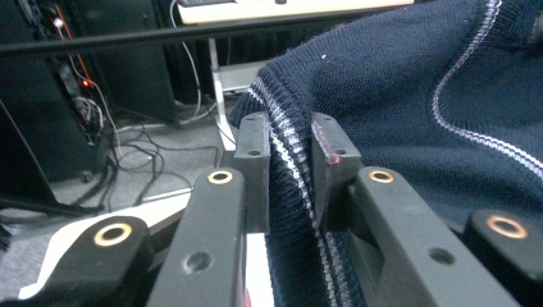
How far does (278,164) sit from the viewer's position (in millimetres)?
104

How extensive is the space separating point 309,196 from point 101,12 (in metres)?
1.729

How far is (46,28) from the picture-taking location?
4.729 feet

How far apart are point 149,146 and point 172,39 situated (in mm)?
902

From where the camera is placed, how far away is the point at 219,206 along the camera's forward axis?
0.067m

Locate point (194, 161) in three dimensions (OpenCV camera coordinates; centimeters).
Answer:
(-42.2, 4.3, 151.3)

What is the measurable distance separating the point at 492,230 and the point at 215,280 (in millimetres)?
60

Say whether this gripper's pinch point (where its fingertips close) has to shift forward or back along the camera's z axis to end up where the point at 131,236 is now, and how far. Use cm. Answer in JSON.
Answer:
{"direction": "back", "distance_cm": 4.7}

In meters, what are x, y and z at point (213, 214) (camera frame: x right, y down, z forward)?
(-0.013, 0.014, 0.064)

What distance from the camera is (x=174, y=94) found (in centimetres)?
161.8

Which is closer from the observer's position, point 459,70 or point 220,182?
point 220,182

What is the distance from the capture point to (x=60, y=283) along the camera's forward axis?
0.162 ft

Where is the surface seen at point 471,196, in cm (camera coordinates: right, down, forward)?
(11.8, 2.5, 16.2)

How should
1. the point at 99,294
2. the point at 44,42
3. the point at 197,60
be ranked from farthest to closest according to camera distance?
the point at 197,60 → the point at 44,42 → the point at 99,294

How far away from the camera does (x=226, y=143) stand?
163.5 cm

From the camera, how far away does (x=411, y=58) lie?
0.159m

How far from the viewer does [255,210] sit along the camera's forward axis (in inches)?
3.53

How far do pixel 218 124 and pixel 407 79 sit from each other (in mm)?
1625

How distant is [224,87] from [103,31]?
0.678 m

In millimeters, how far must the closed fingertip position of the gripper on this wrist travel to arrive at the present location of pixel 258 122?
13

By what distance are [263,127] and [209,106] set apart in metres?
1.843

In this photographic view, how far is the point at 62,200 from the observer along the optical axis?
1.292m

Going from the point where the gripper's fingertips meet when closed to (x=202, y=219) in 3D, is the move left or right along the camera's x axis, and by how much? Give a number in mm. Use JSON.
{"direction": "left", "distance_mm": 20}

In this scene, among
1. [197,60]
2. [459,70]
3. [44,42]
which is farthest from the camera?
[197,60]

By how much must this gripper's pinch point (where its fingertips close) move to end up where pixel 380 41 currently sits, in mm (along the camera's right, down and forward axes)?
(58, -60, 51)

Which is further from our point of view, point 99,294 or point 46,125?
point 46,125

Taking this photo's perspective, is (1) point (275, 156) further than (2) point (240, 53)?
No
